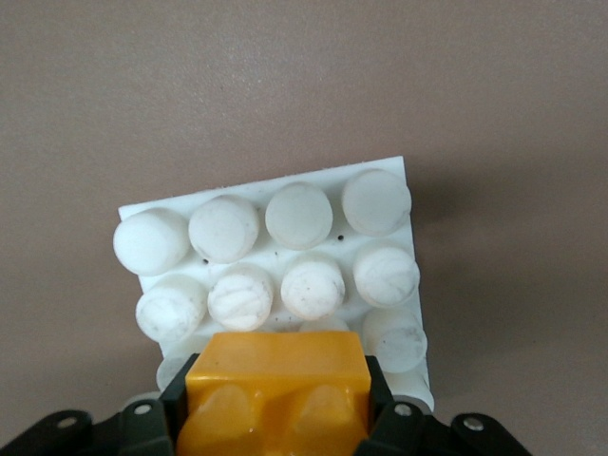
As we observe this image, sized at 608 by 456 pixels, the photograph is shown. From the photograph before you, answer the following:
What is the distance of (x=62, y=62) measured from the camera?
150mm

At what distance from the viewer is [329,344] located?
0.442 ft

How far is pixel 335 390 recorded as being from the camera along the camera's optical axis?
11.3cm

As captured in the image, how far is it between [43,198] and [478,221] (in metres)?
0.197

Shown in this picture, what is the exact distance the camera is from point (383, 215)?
140 millimetres

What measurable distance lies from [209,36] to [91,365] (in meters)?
0.167

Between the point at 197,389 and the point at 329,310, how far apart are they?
0.181 feet

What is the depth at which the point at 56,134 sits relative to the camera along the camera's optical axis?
6.19 inches

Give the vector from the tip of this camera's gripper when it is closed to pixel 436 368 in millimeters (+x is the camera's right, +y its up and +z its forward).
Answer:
(77, -7, 23)

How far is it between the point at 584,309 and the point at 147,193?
0.215m

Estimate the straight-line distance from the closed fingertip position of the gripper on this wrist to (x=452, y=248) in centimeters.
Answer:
9.6

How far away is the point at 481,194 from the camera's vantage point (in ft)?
0.538

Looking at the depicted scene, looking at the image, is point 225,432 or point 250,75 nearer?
point 225,432

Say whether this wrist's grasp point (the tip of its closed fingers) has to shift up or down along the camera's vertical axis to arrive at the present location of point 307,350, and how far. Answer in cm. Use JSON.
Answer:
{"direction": "up", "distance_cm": 2.0}

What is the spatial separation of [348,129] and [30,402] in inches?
8.38

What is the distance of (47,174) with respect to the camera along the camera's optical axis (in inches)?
6.37

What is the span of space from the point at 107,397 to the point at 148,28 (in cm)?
17.9

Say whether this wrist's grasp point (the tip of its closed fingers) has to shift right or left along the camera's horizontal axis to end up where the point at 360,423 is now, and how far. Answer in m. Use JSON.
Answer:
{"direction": "right", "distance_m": 0.026}

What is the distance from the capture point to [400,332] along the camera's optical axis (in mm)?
149

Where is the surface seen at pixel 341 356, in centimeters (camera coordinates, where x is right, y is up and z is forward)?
(1.2, -4.3, 12.6)

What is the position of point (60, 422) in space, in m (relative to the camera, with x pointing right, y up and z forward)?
(-0.069, -0.053, 0.102)

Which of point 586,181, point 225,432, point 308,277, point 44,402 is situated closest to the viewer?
point 225,432

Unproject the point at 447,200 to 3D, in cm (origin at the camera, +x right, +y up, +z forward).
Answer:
(6.3, 1.4, 16.5)

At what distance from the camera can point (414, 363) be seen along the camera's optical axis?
5.95 inches

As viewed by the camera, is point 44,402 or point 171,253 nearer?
point 171,253

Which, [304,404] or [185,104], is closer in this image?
[304,404]

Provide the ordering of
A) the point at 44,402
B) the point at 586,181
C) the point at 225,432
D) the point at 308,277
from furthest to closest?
the point at 44,402
the point at 586,181
the point at 308,277
the point at 225,432
